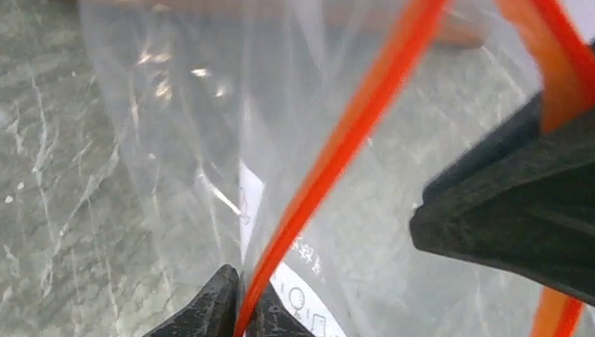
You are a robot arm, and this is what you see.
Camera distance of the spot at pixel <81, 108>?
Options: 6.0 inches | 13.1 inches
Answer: 13.1 inches
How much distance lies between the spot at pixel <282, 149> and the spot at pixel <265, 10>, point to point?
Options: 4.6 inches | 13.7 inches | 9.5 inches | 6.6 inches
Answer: 4.6 inches
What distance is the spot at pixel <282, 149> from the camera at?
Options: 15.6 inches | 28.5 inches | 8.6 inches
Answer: 15.6 inches
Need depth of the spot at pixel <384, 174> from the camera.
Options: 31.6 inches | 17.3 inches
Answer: 17.3 inches
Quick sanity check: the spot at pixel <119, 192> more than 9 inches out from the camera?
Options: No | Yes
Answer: Yes
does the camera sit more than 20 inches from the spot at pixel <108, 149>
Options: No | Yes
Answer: No
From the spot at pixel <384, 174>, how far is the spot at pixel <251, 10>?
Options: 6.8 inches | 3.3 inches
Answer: 6.8 inches
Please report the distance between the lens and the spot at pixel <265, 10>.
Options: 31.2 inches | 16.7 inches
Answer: 16.7 inches
